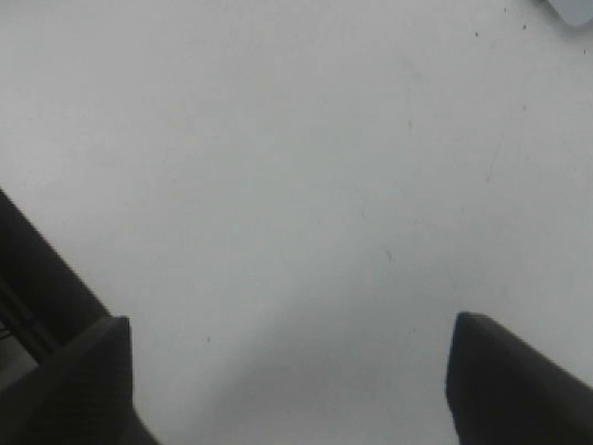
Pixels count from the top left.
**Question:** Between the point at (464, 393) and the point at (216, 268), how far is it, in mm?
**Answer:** 209 millimeters

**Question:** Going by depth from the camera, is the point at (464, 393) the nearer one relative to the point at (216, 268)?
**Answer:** yes

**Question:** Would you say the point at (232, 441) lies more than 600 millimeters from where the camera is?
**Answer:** no

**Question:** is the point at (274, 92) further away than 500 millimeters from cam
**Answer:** no

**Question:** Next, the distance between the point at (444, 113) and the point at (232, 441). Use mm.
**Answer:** 229 millimeters

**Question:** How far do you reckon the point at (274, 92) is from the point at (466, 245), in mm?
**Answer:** 148 millimeters

